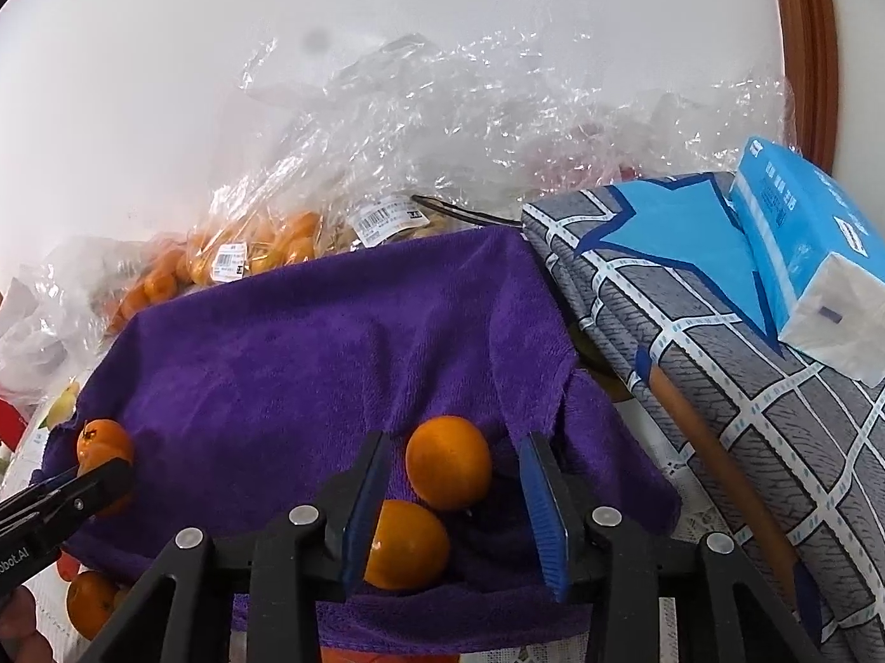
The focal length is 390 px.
> Compared to 2 cm, is the smaller orange seen at column 449, row 467 wider? Answer yes or no.
yes
